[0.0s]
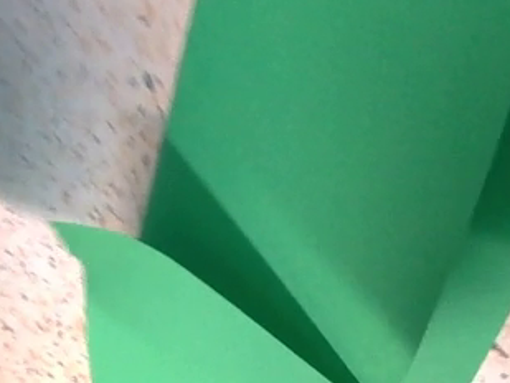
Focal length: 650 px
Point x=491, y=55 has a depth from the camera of 12.4 cm.
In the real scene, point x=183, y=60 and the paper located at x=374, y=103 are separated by 5.4 cm, point to point.
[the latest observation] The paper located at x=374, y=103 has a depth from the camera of 13.9 cm.
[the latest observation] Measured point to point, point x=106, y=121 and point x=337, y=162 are 7.6 cm apart.
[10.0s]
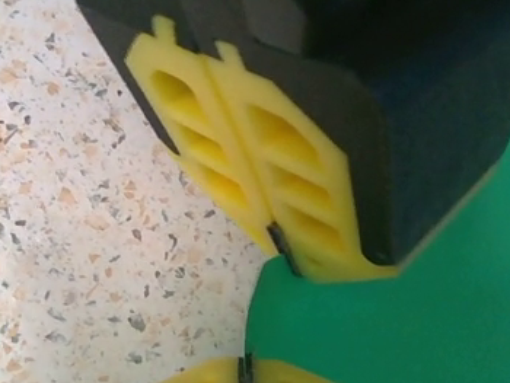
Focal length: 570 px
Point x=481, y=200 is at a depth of 16.1 cm.
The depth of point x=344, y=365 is 14.3 cm.
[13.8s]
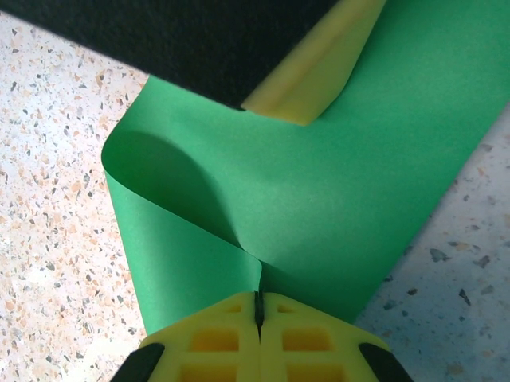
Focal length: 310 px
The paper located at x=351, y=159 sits 8.4 cm from the camera.
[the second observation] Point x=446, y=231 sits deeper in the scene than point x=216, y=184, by 5.0 cm.
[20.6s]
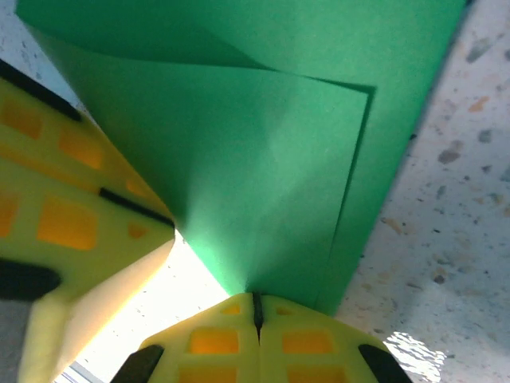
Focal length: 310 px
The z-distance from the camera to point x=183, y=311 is 11.3 cm.
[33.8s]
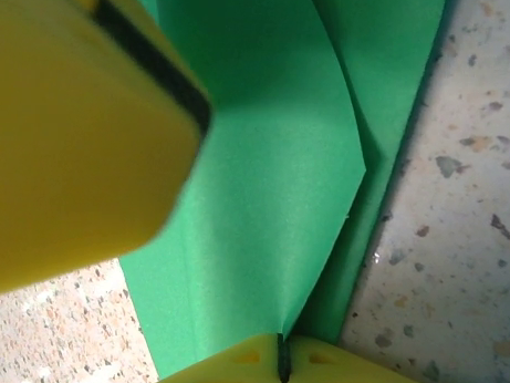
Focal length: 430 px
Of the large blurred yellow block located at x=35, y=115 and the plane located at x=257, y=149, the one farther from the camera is the plane.
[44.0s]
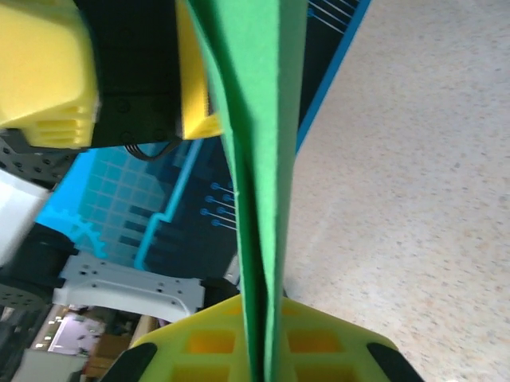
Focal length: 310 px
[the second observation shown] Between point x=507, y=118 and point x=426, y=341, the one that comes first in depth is point x=507, y=118.
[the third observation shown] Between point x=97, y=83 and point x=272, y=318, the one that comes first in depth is point x=272, y=318.
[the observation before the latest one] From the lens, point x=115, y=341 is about 14.7 cm away.
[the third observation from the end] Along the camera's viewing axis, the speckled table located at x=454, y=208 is 5.8 cm out.
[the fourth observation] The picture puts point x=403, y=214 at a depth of 6.3 cm.
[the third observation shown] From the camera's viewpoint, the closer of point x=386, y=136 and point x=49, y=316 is point x=386, y=136.
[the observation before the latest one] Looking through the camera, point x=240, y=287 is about 9.5 cm away.
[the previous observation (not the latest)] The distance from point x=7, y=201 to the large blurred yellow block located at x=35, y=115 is 0.7 cm.
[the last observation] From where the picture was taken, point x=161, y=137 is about 15.9 cm away.
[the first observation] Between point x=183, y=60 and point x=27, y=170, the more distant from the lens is point x=27, y=170.
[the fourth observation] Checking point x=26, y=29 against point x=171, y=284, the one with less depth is point x=26, y=29.
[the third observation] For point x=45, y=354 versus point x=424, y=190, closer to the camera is point x=424, y=190.
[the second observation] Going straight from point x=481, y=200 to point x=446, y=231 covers 1.5 cm.
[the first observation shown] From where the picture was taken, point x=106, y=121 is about 18.8 cm away.
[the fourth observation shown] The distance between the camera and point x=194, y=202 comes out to 8.2 cm.
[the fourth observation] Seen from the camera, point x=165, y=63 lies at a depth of 6.8 cm.
